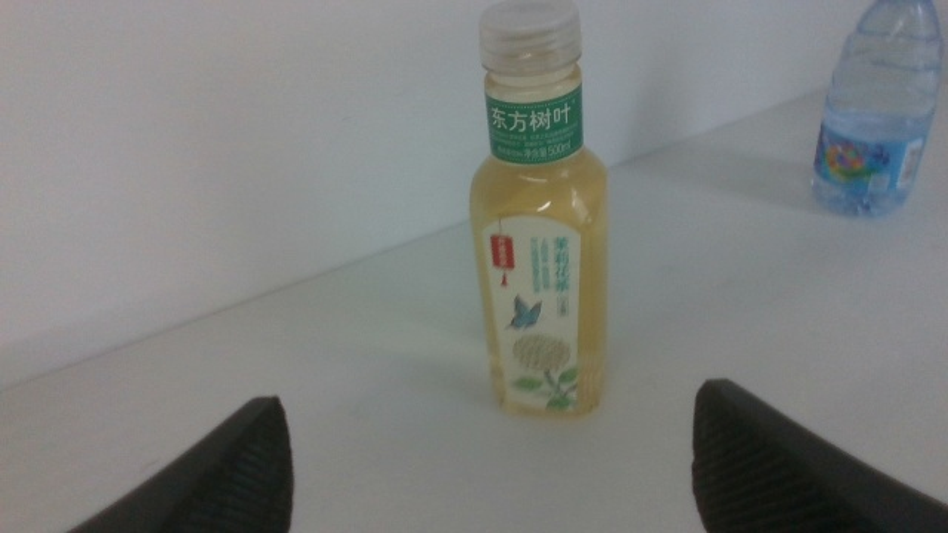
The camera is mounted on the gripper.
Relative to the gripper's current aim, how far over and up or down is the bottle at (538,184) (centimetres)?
Approximately 2.4 centimetres right and 0.4 centimetres up.
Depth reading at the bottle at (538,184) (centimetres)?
Estimated at 28.0 centimetres.
